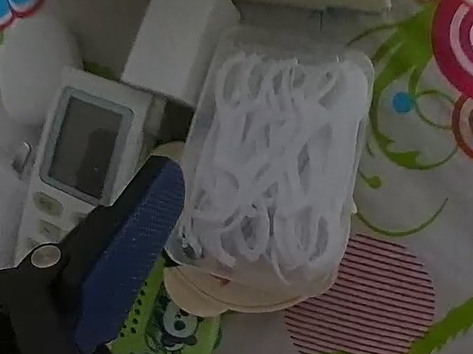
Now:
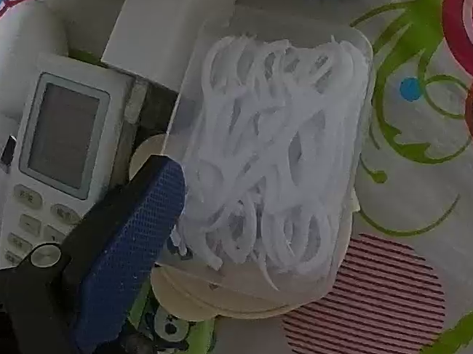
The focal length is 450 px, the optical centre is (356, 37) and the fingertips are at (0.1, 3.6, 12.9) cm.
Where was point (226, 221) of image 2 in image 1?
[240, 223]
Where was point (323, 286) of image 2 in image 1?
[324, 282]
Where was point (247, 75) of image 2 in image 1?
[258, 90]
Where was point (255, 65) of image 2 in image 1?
[265, 81]
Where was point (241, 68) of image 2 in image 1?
[252, 84]
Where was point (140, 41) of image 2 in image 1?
[159, 60]
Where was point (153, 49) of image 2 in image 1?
[173, 68]
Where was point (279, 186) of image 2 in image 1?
[289, 191]
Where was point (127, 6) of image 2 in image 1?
[145, 25]
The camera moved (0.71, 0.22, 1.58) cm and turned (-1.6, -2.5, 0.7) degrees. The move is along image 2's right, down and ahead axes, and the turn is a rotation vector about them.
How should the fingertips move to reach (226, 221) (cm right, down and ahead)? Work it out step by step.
Same point in image 1: (240, 223)
Lens distortion: noticeable, but triangulation still works here
Corrected for the turn = (240, 223) rotated by (1.6, 2.5, -0.7) degrees = (264, 208)
Parallax in x = 264 − 226 = 38 px
Pixels from centre = 264 − 356 = -92 px
Depth = (focal length × move right − pixels from centre × move ahead) / parallax = (450 × 0.71 − (-92) × 1.58) / 38 = (319.5 − (-145.36)) / 38 = 464.86 / 38 = 12.2 cm
Right of the camera ≈ -3.9 cm
Down from the camera ≈ 5.5 cm
From the fingertips = (right, down, depth) − fingertips = (-3.9, 5.5, 12.2) − (0.1, 3.6, 12.9) = (-4.0, 1.9, -0.7) cm
Is that point where the fingertips would close? maybe
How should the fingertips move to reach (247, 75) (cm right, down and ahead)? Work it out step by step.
Same point in image 1: (258, 90)
Lens distortion: small
Corrected for the turn = (258, 90) rotated by (1.6, 2.5, -0.7) degrees = (279, 78)
Parallax in x = 279 − 247 = 32 px
Pixels from centre = 279 − 356 = -77 px
Depth = (focal length × move right − pixels from centre × move ahead) / parallax = (450 × 0.71 − (-77) × 1.58) / 32 = (319.5 − (-121.66)) / 32 = 441.16 / 32 = 13.8 cm
Right of the camera = (x − centre x) × depth / focal length = (247 − 356) × 13.8 / 450 = -3.3 cm
Down from the camera = (y − centre y) × depth / focal length = (75 − 37) × 13.8 / 450 = 1.2 cm
From the fingertips = (right, down, depth) − fingertips = (-3.3, 1.2, 13.8) − (0.1, 3.6, 12.9) = (-3.4, -2.4, 0.9) cm
Is that point where the fingertips would close? no
